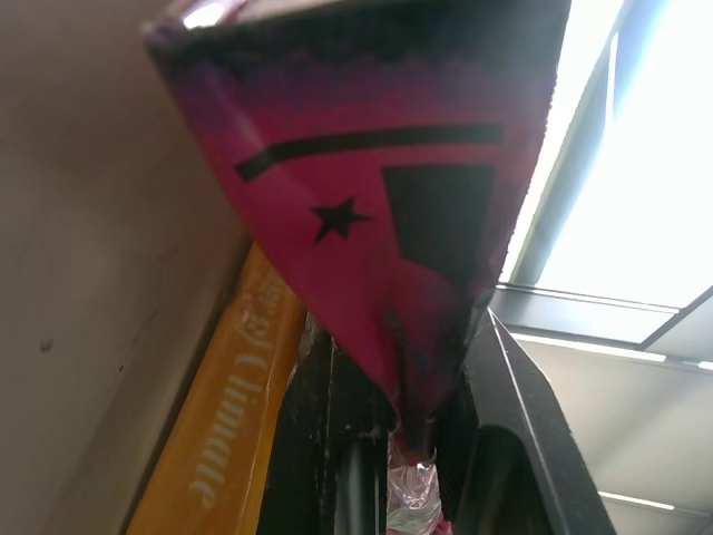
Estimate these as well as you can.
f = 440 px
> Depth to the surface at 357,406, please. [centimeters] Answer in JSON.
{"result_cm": 6.5}
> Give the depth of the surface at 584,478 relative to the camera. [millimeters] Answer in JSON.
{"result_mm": 57}
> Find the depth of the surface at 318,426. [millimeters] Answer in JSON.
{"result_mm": 64}
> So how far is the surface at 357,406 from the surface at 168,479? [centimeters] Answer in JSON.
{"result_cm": 6.4}
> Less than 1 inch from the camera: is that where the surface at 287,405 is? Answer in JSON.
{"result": false}
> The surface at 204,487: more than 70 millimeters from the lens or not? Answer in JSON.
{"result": true}
